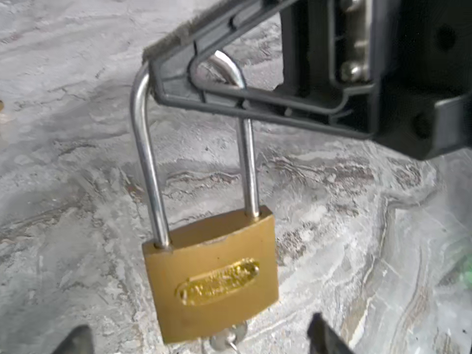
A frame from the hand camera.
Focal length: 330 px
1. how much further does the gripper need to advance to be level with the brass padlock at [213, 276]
2.9 cm.
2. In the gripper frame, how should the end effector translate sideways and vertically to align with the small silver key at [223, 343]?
Right 1.8 cm; down 16.6 cm.
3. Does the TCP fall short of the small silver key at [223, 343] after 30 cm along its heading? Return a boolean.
False
